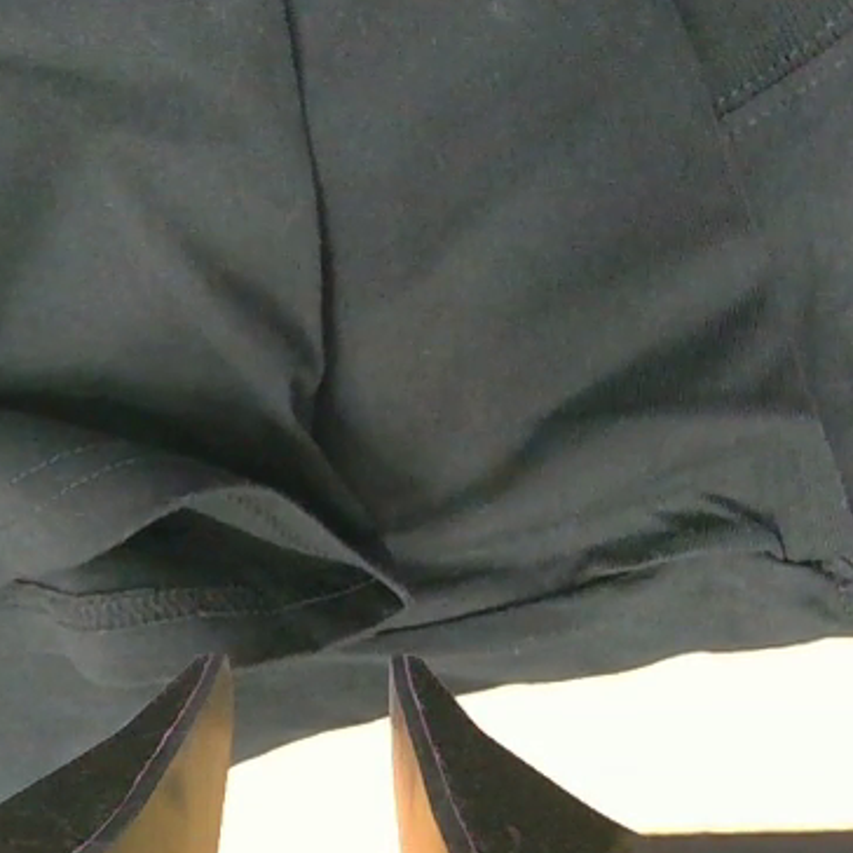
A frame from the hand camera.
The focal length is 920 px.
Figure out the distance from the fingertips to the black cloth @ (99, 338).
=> 9.3 cm, roughly.
